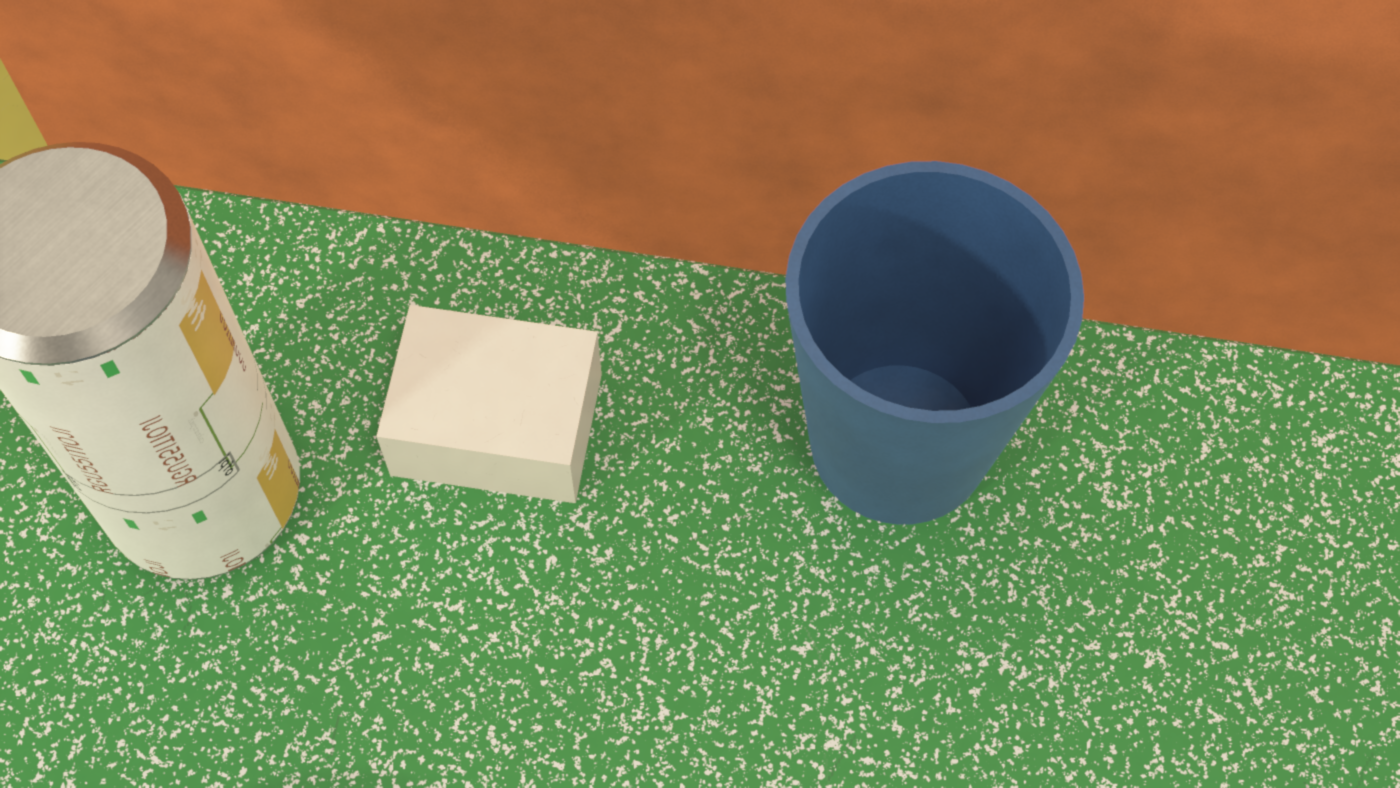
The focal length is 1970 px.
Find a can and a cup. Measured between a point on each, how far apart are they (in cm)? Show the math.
Can: at (136, 363), depth ~ 41.0 cm
Cup: at (925, 331), depth ~ 52.5 cm
Gap in the image plane ~ 17.7 cm
Depth gap = 52.5 - 41.0 = 11.5 cm
Straight-line distance = sqrt(gap in the image plane**2 + depth gap**2) = sqrt(17.7**2 + 11.5**2) = 21.1 cm
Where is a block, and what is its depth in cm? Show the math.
Position in the image: (491, 403)
Opposite edges: (389, 388), (592, 418)
Apparent size = sqrt((592 - 389)**2 + (418 - 388)**2) = 205 px
Physical size ~ 5.3 cm
Depth = focal length * physical size / apparent size = 1970 * 5.3 / 205 = 50.9 cm
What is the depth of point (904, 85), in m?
0.820
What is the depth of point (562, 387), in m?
0.513
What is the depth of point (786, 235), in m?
0.945
